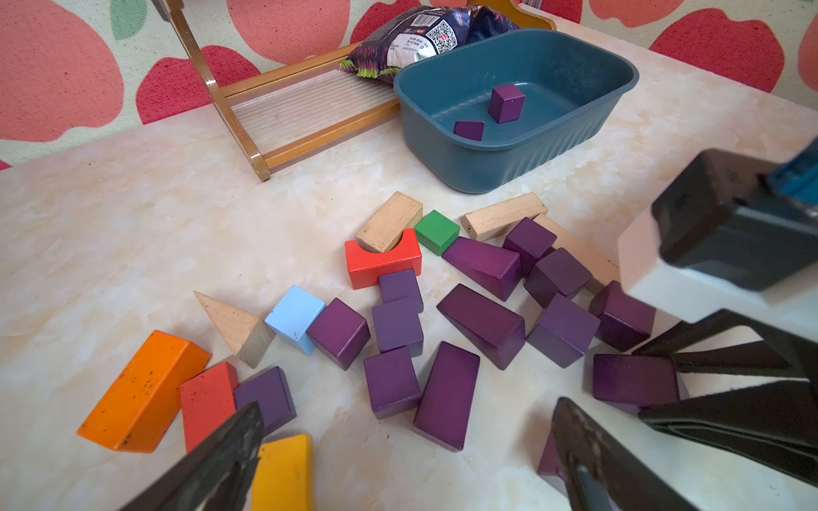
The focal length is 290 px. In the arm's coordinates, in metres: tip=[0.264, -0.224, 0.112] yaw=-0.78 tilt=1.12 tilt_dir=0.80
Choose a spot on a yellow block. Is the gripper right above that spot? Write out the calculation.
Yellow block: at (282, 483)
Where the gripper would land: (407, 444)
Error right in the image ≈ -0.067 m
Error up in the image ≈ -0.017 m
Image right, in the arm's axes = (cos(yaw), sin(yaw)) = (cos(-0.78), sin(-0.78)) = (0.711, -0.703)
Image up, in the arm's axes = (-sin(yaw), cos(yaw)) = (0.703, 0.711)
Move = error right * image right + error up * image up = -0.067 * (0.711, -0.703) + (-0.017) * (0.703, 0.711) = (-0.060, 0.035) m
New position = tip + move = (0.264, -0.224) + (-0.060, 0.035) = (0.204, -0.189) m
Length of the move = sqrt((-0.060)^2 + 0.035^2) = 0.069 m
Lined up (within 0.02 m)? 0.069 >= 0.02, so no
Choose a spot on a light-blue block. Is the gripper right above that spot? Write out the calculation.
Light-blue block: at (299, 307)
Where the gripper would land: (407, 444)
Error right in the image ≈ -0.073 m
Error up in the image ≈ 0.073 m
Image right, in the arm's axes = (cos(yaw), sin(yaw)) = (cos(-0.78), sin(-0.78)) = (0.711, -0.703)
Image up, in the arm's axes = (-sin(yaw), cos(yaw)) = (0.703, 0.711)
Move = error right * image right + error up * image up = -0.073 * (0.711, -0.703) + 0.073 * (0.703, 0.711) = (-0.001, 0.103) m
New position = tip + move = (0.264, -0.224) + (-0.001, 0.103) = (0.263, -0.121) m
Length of the move = sqrt((-0.001)^2 + 0.103^2) = 0.103 m
Lined up (within 0.02 m)? 0.103 >= 0.02, so no
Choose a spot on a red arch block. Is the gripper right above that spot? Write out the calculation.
Red arch block: at (367, 265)
Where the gripper would land: (407, 444)
Error right in the image ≈ -0.029 m
Error up in the image ≈ 0.106 m
Image right, in the arm's axes = (cos(yaw), sin(yaw)) = (cos(-0.78), sin(-0.78)) = (0.711, -0.703)
Image up, in the arm's axes = (-sin(yaw), cos(yaw)) = (0.703, 0.711)
Move = error right * image right + error up * image up = -0.029 * (0.711, -0.703) + 0.106 * (0.703, 0.711) = (0.054, 0.096) m
New position = tip + move = (0.264, -0.224) + (0.054, 0.096) = (0.318, -0.128) m
Length of the move = sqrt(0.054^2 + 0.096^2) = 0.110 m
Lined up (within 0.02 m)? 0.110 >= 0.02, so no
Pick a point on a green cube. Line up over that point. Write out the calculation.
Green cube: at (439, 231)
Where the gripper would land: (407, 444)
Error right in the image ≈ 0.028 m
Error up in the image ≈ 0.146 m
Image right, in the arm's axes = (cos(yaw), sin(yaw)) = (cos(-0.78), sin(-0.78)) = (0.711, -0.703)
Image up, in the arm's axes = (-sin(yaw), cos(yaw)) = (0.703, 0.711)
Move = error right * image right + error up * image up = 0.028 * (0.711, -0.703) + 0.146 * (0.703, 0.711) = (0.123, 0.084) m
New position = tip + move = (0.264, -0.224) + (0.123, 0.084) = (0.387, -0.140) m
Length of the move = sqrt(0.123^2 + 0.084^2) = 0.149 m
Lined up to begin with (within 0.02 m)? 0.149 >= 0.02, so no
